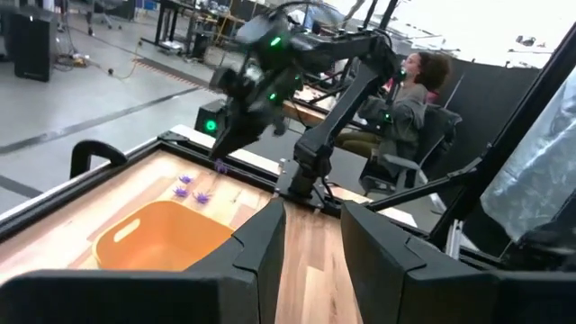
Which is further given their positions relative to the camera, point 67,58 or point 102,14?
point 102,14

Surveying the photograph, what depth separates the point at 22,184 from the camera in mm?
1607

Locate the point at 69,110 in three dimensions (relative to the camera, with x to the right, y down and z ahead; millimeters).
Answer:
(-1943, -478, 2546)

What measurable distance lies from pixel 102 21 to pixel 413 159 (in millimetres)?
6212

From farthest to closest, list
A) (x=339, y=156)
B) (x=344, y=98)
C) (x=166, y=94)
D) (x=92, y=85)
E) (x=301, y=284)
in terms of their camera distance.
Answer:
(x=166, y=94) > (x=92, y=85) > (x=339, y=156) > (x=344, y=98) > (x=301, y=284)

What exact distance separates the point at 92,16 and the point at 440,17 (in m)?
5.94

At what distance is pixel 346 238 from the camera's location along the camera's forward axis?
0.311ft

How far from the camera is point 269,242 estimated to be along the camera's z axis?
2.78 inches

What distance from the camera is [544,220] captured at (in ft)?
6.40

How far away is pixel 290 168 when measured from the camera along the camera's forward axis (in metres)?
0.82

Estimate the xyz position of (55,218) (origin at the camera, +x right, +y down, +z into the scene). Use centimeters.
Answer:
(-34.9, 8.0, 42.9)

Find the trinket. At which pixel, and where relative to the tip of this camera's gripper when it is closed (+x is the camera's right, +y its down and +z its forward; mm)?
[220, 166], offset (-180, -13, 613)

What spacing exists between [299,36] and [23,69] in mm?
3506

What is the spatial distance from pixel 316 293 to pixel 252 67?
1.237 ft

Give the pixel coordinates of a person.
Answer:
(414, 90)

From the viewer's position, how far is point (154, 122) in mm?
2893

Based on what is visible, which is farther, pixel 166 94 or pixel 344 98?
pixel 166 94

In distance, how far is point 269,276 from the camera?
0.230 ft

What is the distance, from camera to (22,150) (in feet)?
6.11
